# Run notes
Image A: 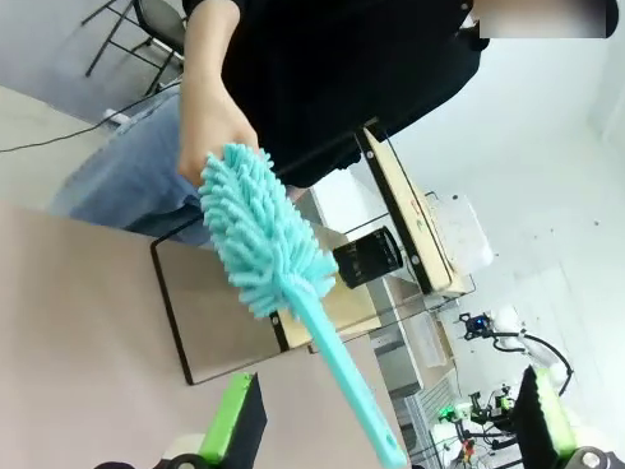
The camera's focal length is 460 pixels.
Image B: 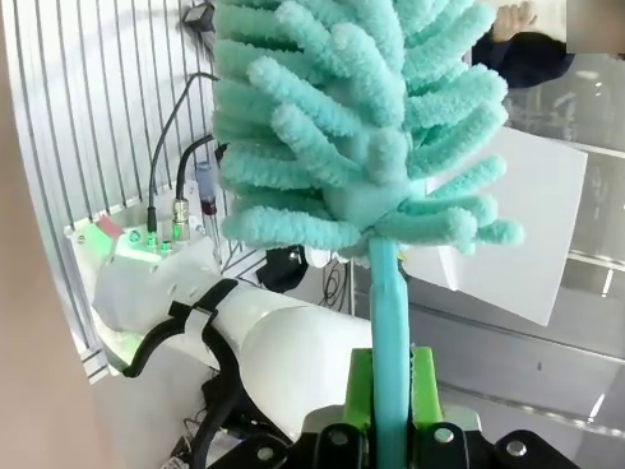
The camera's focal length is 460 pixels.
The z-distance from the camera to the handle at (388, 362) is 11.0 centimeters.
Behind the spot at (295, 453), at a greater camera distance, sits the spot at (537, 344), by 248.7 centimeters.
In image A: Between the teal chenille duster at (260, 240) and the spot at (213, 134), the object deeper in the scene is the spot at (213, 134).
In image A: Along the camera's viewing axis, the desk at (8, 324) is 37.2 centimeters out.
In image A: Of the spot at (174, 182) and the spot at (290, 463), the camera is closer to the spot at (290, 463).
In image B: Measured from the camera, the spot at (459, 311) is 281.3 centimeters away.
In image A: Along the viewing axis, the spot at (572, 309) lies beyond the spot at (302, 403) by 245.4 centimeters.
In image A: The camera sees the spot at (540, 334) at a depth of 337.3 centimeters.
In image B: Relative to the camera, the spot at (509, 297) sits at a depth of 95.6 centimeters.
